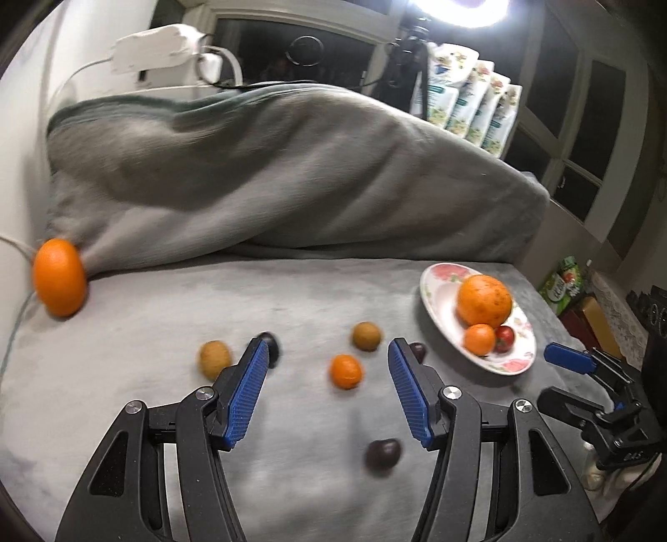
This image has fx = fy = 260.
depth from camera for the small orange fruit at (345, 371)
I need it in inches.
About 7.3 inches.
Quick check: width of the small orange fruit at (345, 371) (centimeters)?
About 2.7 centimeters.
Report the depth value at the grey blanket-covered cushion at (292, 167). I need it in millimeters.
About 240 millimeters.
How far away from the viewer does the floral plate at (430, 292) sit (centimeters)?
About 27.9 centimeters.
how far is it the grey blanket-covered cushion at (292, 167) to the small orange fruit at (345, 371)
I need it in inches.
About 7.7 inches.
